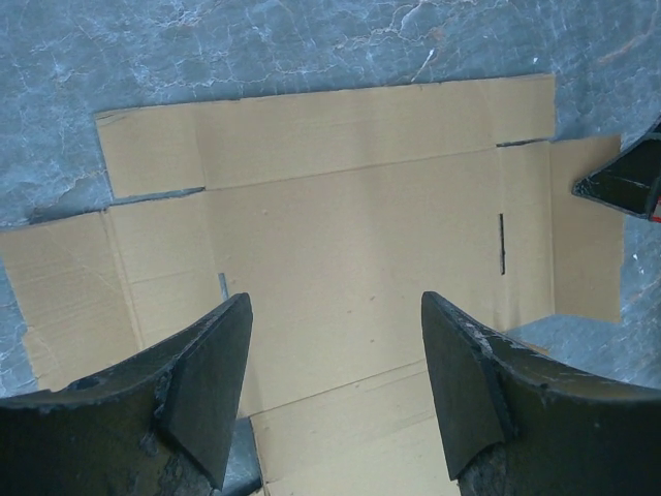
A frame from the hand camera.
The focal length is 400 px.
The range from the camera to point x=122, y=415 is 5.9 centimetres.
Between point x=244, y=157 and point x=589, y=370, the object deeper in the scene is point x=589, y=370.
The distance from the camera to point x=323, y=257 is 32.2 centimetres.
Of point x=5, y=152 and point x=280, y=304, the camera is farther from point x=280, y=304.
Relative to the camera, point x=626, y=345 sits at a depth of 47.4 centimetres.
